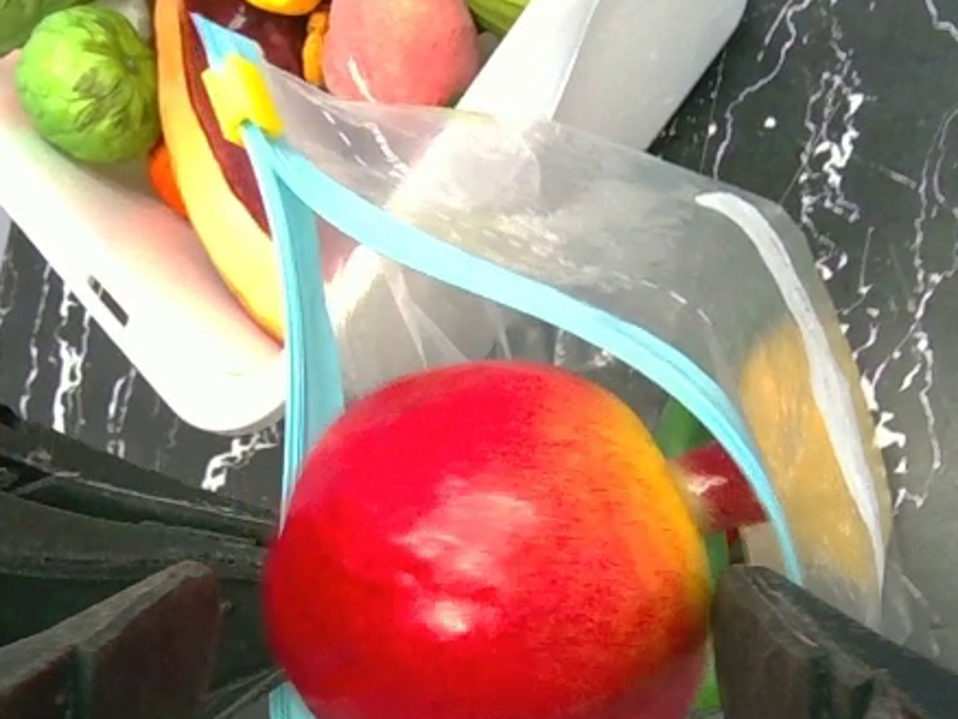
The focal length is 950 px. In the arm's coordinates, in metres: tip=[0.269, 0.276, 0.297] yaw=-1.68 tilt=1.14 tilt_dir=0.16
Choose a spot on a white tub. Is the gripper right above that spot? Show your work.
White tub: pixel (620, 33)
Spot straight below the gripper: (462, 584)
Gap right in the picture ≈ -0.039 m (measured in the arm's xy plane; from this camera angle, the point appears right of the landing spot)
Gap up in the picture ≈ 0.219 m
Picture right, in the arm's axes = (cos(yaw), sin(yaw)) = (cos(-1.68), sin(-1.68)) = (-0.109, -0.994)
Picture up, in the arm's axes = (-sin(yaw), cos(yaw)) = (0.994, -0.109)
Move = gap right · picture right + gap up · picture up = -0.039 · (-0.109, -0.994) + 0.219 · (0.994, -0.109) = (0.222, 0.015) m
Goal = tip + move = (0.269, 0.276) + (0.222, 0.015) = (0.491, 0.291) m
Distance to move = √(0.222² + 0.015²) = 0.223 m
Lined up (within 0.02 m)? 0.223 ≥ 0.02, so no
